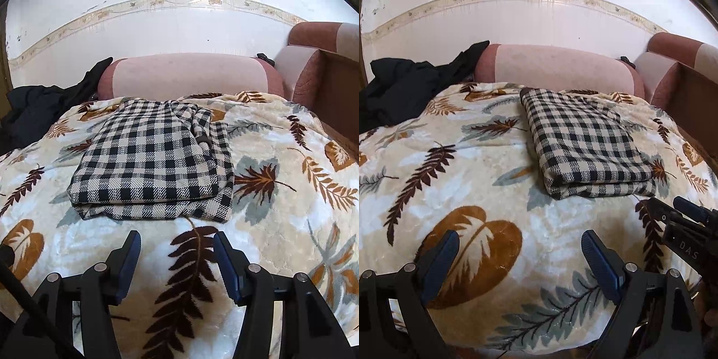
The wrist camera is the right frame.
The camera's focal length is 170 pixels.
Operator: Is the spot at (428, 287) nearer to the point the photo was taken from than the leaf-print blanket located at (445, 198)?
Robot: yep
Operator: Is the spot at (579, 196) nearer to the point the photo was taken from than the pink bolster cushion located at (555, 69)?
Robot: yep
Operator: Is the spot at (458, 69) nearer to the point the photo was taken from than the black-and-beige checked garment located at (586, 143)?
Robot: nope
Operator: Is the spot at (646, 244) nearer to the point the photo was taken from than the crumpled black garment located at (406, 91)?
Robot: yep
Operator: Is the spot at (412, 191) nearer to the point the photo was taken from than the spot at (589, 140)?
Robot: yep
